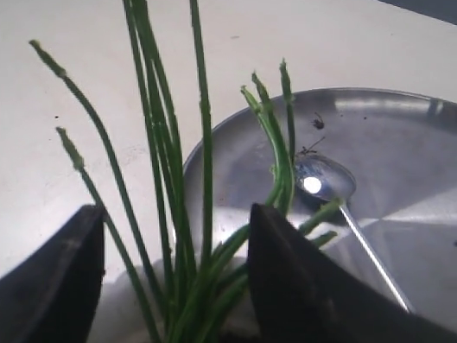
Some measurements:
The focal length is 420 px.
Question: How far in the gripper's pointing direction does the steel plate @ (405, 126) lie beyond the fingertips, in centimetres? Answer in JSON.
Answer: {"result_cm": 20.7}

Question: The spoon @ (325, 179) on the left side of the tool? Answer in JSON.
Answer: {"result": false}

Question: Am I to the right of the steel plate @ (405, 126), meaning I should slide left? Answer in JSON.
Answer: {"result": false}

